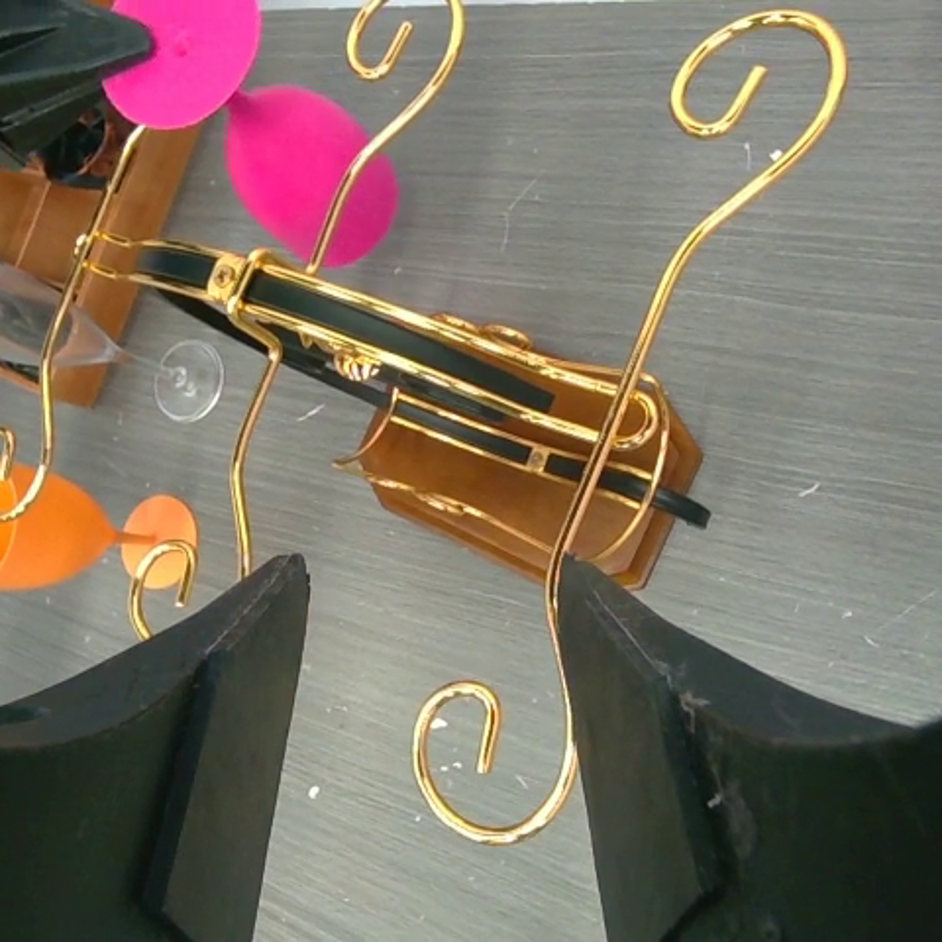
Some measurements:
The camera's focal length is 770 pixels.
Operator: From the camera's view, a person staring at the round disc at [205, 38] hears 'look at the gold hook at [366, 157]'. Which way do they turn, left or right?
(A) left
(B) right
Robot: B
Operator: If someone looks at this photo as it is, which side, right or left, should they search for the round disc at [205, 38]?
(A) right
(B) left
Robot: B
